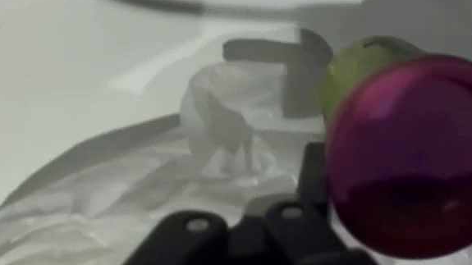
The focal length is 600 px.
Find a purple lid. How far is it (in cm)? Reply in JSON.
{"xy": [429, 132], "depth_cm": 14.9}
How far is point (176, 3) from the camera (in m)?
0.23
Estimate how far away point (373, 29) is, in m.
0.25
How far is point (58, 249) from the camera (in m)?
0.25
